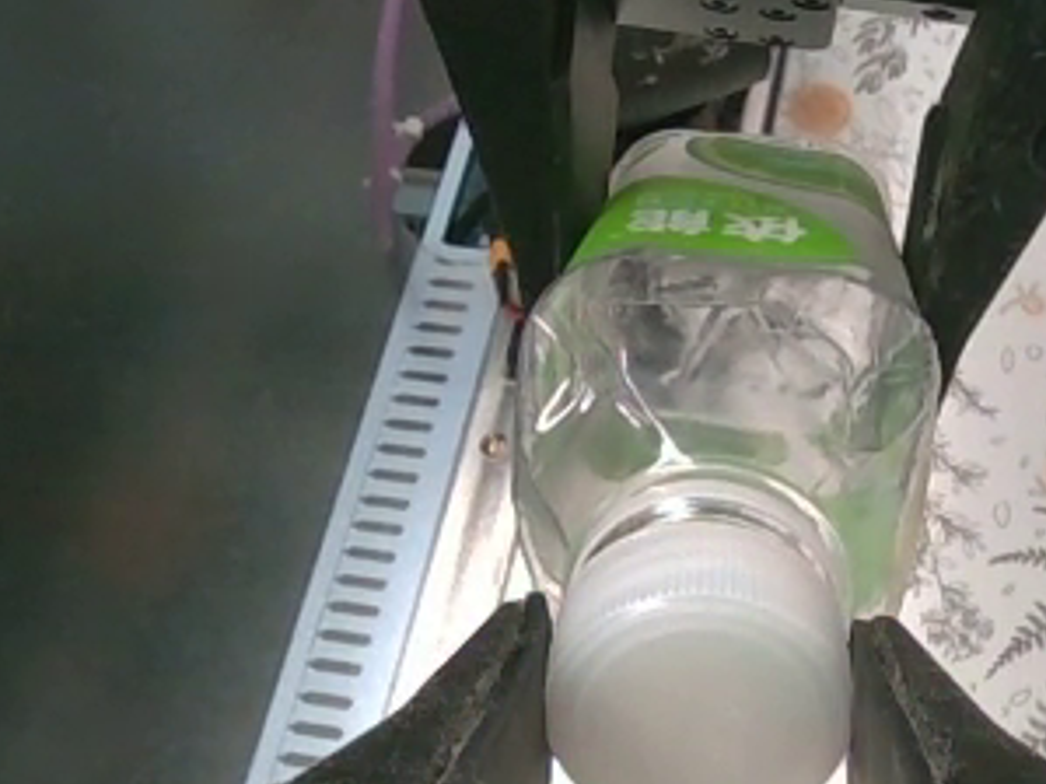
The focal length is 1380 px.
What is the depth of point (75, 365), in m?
0.541
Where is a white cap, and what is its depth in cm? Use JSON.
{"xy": [701, 684], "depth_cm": 13.4}
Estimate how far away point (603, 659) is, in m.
0.134
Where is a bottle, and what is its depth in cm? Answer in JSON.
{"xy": [725, 358], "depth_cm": 17.5}
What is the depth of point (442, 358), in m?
0.540
